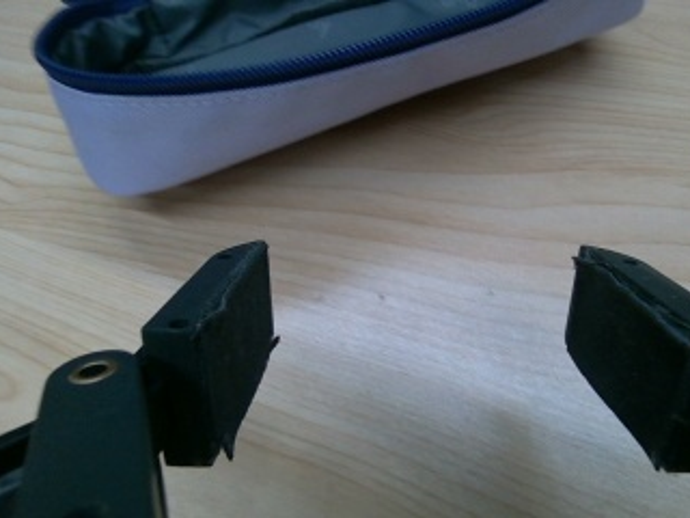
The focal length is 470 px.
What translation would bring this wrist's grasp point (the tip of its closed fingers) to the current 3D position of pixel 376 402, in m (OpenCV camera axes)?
(-0.009, 0.030, 0.015)

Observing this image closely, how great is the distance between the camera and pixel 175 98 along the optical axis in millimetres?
133

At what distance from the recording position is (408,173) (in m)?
0.170

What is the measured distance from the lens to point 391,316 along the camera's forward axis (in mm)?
140

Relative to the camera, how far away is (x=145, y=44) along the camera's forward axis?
0.687 feet

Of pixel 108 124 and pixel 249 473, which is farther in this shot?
pixel 108 124

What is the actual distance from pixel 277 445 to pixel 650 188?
0.481 feet

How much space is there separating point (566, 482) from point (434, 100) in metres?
0.146

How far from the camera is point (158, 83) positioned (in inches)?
5.19

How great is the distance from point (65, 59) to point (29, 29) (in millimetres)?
115

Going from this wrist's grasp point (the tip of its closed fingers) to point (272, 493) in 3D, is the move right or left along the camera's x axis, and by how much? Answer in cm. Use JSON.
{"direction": "left", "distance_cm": 3.5}

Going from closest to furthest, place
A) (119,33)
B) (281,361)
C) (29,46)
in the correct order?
(281,361) → (119,33) → (29,46)

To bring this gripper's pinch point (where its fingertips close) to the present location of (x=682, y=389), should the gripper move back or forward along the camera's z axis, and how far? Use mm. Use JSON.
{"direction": "back", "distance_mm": 45}

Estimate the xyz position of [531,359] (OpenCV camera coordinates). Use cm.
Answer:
(5.2, 2.8, 12.7)

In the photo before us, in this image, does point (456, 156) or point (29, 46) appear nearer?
point (456, 156)

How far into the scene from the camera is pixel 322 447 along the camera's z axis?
0.398ft

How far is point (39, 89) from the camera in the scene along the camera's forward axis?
226 mm

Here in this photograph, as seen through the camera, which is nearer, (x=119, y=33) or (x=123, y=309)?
(x=123, y=309)

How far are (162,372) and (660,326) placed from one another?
7.7cm

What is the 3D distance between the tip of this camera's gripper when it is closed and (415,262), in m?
0.039

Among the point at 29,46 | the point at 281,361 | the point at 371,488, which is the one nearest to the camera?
the point at 371,488

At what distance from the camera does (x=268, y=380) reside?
0.438 ft

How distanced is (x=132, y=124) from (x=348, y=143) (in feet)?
0.250

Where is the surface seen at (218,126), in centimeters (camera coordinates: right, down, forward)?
(-3.7, -4.0, 14.2)

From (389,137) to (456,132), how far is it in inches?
1.02

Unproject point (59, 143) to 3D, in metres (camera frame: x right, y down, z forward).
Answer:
(-0.118, -0.048, 0.202)

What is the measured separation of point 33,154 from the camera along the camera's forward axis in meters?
0.200
